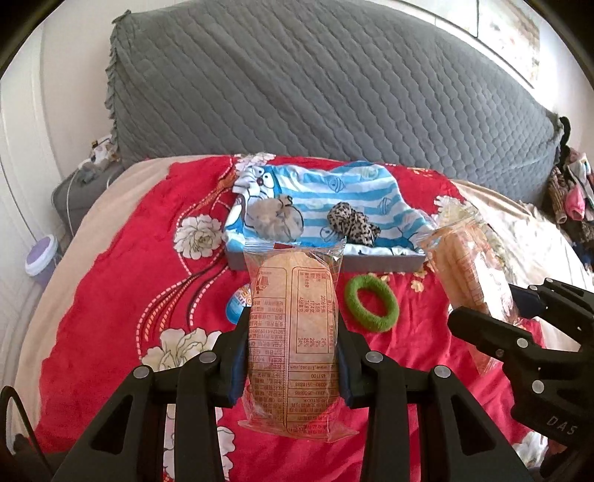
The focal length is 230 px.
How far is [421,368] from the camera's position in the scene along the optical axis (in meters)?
0.218

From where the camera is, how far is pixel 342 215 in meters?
0.376

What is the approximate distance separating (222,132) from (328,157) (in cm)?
32.8

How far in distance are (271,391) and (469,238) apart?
0.424 ft

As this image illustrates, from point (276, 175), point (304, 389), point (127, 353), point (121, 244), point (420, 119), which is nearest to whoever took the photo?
point (304, 389)

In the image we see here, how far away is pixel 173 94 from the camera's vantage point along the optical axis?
1.603ft

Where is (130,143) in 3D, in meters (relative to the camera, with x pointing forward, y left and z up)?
(0.560, 0.551, 0.373)

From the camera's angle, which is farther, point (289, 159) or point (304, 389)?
point (289, 159)

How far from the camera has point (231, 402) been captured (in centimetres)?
6.6

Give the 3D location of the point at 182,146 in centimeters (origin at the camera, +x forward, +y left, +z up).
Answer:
(59.7, 34.5, 33.6)

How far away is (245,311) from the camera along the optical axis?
10.5 cm

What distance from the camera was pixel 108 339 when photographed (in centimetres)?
20.8

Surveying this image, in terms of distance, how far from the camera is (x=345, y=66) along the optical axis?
1.562 ft

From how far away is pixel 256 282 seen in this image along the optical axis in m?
0.102

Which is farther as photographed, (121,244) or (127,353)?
(121,244)

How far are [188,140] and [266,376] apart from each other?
0.716 m

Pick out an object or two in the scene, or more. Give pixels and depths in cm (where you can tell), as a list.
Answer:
- grey tray [371,261]: 31.5 cm
- beige scrunchie [275,219]: 35.9 cm
- green ring [371,304]
- red bedspread [123,267]: 28.9 cm
- small blue packet [238,300]: 25.9 cm
- leopard scrunchie [353,223]: 34.4 cm

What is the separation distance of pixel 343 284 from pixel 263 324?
0.780 ft
